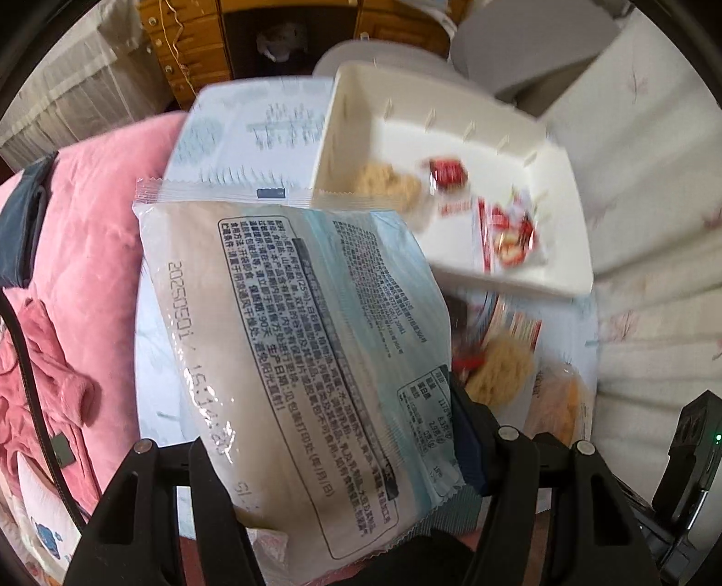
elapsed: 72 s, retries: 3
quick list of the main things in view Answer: printed plastic package, white bin, small snack-like packs, black gripper, pink bedding, curtain, wooden drawers, grey chair
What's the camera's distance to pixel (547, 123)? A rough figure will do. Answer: 0.41 m
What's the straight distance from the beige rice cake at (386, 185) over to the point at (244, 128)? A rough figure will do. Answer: 0.22 m
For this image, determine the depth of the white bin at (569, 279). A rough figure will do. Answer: 0.27 m
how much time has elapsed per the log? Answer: The elapsed time is 72 s.
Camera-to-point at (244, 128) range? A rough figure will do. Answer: 0.32 m
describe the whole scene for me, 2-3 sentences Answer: A black gripper holds a large pale plastic package printed with Chinese text over a table with a light patterned cover. Behind it is a white bin with a few snack-like items inside, and more packaged items lie on the table beside it. Pink bedding is on the left, a pale curtain on the right, and wooden drawers and a grey chair are at the top.
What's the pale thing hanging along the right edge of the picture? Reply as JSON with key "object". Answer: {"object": "curtain"}
